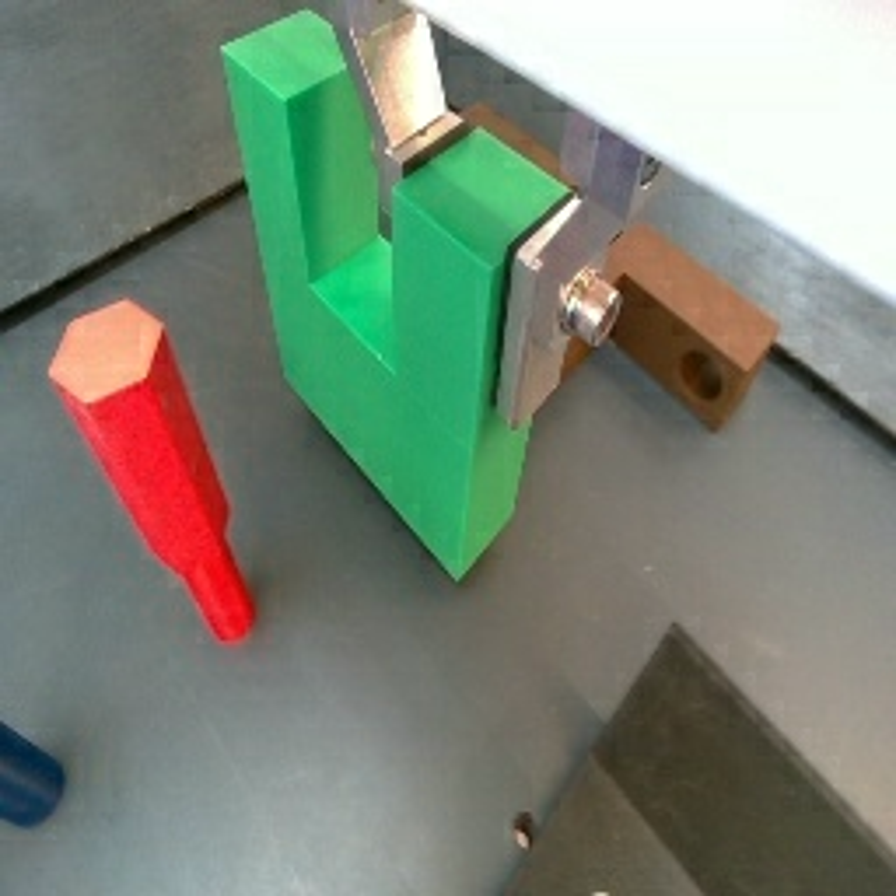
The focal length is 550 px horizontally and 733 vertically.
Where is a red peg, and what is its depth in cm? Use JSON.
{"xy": [113, 369], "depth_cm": 11.1}
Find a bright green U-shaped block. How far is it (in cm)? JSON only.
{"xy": [397, 348], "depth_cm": 16.0}
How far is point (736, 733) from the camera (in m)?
0.148
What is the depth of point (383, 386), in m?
0.177
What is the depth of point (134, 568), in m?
0.200
